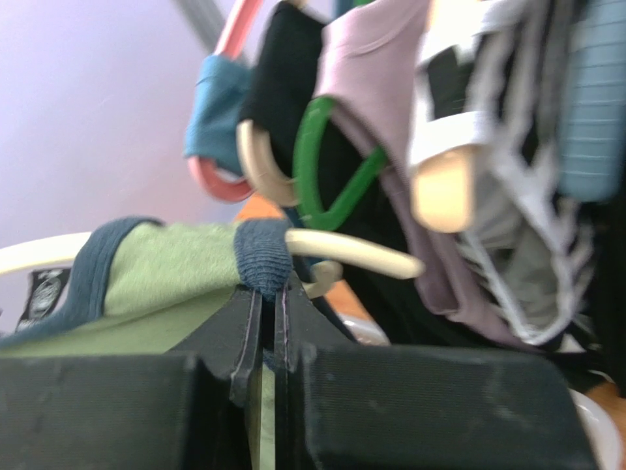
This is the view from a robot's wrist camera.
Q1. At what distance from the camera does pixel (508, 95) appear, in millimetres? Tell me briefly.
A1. Pixel (508, 95) appears at a camera distance of 202 mm.

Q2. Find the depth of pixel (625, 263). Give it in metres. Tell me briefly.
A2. Pixel (625, 263) has a depth from the camera of 0.268 m.

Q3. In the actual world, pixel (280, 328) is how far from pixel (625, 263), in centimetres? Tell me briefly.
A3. The distance of pixel (280, 328) from pixel (625, 263) is about 25.8 cm.

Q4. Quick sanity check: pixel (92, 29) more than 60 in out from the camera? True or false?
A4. false

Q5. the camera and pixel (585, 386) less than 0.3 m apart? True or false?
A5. false

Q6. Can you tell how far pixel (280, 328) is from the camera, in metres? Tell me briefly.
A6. Looking through the camera, pixel (280, 328) is about 0.094 m away.

